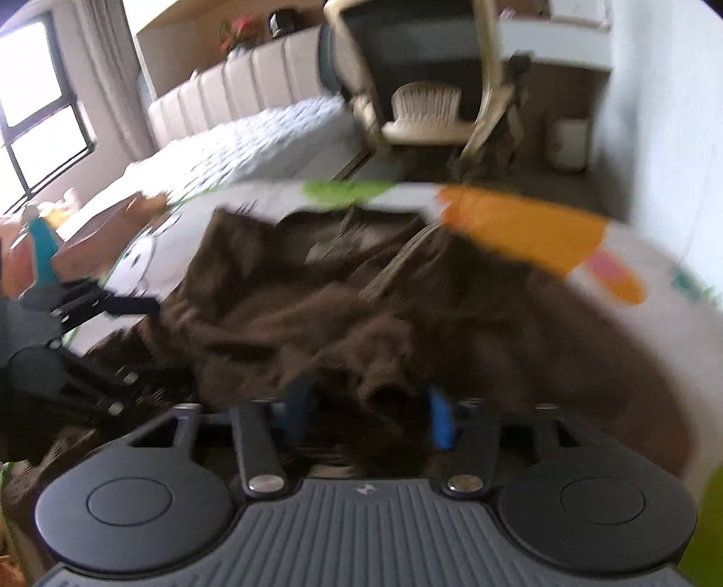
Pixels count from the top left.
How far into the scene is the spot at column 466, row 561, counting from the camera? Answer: 3.7 centimeters
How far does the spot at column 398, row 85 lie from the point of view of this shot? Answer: 87.6 centimeters
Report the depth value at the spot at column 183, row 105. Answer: 144.0 centimeters
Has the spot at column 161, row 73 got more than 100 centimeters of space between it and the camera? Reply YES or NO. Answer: YES
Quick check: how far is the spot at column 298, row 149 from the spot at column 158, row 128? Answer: 161.1 centimeters
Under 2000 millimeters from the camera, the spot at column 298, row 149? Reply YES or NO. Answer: YES
